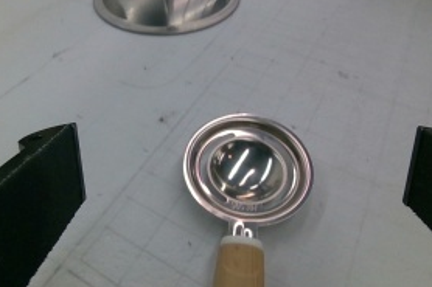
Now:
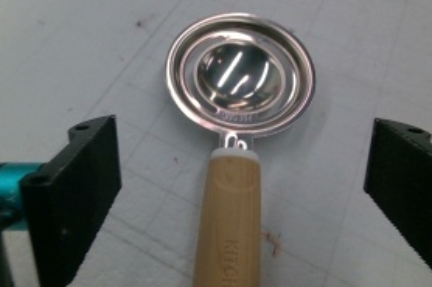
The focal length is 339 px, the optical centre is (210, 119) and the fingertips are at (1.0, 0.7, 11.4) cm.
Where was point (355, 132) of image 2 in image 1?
[350, 222]
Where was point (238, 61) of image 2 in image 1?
[246, 156]
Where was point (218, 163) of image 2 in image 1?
[226, 250]
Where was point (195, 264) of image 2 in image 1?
out of view
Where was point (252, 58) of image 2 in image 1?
[258, 153]
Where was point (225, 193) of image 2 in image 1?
[233, 277]
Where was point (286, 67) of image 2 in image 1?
[288, 162]
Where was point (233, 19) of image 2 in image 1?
[242, 119]
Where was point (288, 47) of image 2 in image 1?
[289, 144]
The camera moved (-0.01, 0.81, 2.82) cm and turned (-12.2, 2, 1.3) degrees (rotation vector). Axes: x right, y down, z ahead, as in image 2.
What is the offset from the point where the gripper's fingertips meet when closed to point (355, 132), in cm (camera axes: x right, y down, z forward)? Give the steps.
Same point in image 1: (350, 222)
Lens distortion: small
Corrected for the turn = (350, 222) rotated by (12.2, -2, -1.3) degrees = (333, 143)
Disparity in x = 333 - 355 = -22 px
Pixels from centre = 333 - 210 = 123 px
Depth = (focal length × move right - pixels from centre × move ahead) / disparity = (339 × (-0.01) - 123 × 2.82) / (-22) = (-3.39 - 346.86) / (-22) = -350.25 / (-22) = 15.9 cm
Right of the camera = (x - centre x) × depth / focal length = (355 - 210) × 15.9 / 339 = 6.8 cm
Down from the camera = (y - centre y) × depth / focal length = (132 - 119) × 15.9 / 339 = 0.6 cm
Offset = (right, down, depth) - fingertips = (6.8, 0.6, 15.9) - (1.0, 0.7, 11.4) = (5.8, -0.1, 4.5) cm
Between the fingers? no
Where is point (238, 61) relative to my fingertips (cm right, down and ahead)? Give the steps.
Same point in image 1: (246, 156)
Lens distortion: small
Corrected for the turn = (246, 156) rotated by (12.2, -2, -1.3) degrees = (234, 83)
Disparity in y = 83 - 61 = 22 px
Pixels from centre = 83 - 119 = -36 px
Depth = (focal length × move down - pixels from centre × move ahead) / disparity = (339 × 0.81 - (-36) × 2.82) / 22 = (274.59 - (-101.52)) / 22 = 376.11 / 22 = 17.1 cm
Right of the camera = (x - centre x) × depth / focal length = (238 - 210) × 17.1 / 339 = 1.4 cm
Down from the camera = (y - centre y) × depth / focal length = (61 - 119) × 17.1 / 339 = -2.9 cm
Offset = (right, down, depth) - fingertips = (1.4, -2.9, 17.1) - (1.0, 0.7, 11.4) = (0.4, -3.6, 5.7) cm
Between the fingers? no
